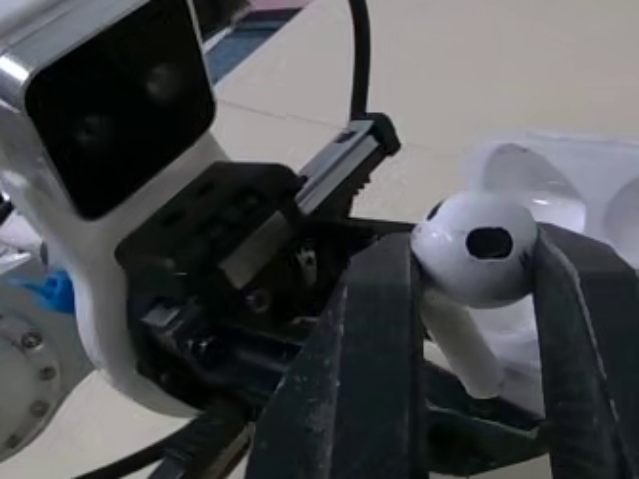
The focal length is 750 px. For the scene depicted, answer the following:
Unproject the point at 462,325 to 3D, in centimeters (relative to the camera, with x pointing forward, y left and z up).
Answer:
(10.2, -2.0, -1.2)

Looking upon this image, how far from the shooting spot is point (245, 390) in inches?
6.05

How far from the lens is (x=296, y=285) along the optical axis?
173mm

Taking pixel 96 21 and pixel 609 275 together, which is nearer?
pixel 609 275

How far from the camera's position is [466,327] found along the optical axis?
0.10 metres

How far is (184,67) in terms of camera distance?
0.547 ft

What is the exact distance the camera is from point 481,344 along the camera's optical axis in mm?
107

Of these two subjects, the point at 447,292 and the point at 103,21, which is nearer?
the point at 447,292

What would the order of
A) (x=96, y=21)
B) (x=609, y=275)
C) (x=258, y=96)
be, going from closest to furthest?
(x=609, y=275) < (x=96, y=21) < (x=258, y=96)

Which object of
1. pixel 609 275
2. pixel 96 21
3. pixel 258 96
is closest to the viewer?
pixel 609 275

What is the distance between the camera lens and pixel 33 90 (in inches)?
5.58

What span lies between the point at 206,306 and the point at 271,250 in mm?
19

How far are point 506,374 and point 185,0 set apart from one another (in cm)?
10.2

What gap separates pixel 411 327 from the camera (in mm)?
74

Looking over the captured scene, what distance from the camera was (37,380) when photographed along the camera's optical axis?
232 mm

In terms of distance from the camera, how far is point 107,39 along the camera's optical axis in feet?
0.49

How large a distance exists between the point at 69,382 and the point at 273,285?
10.1 centimetres

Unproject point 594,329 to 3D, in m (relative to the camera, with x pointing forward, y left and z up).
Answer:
(0.070, -0.026, -0.009)

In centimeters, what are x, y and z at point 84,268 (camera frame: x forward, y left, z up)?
(17.5, 5.2, -0.6)

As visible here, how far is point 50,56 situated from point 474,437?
101mm

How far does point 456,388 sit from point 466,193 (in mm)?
40
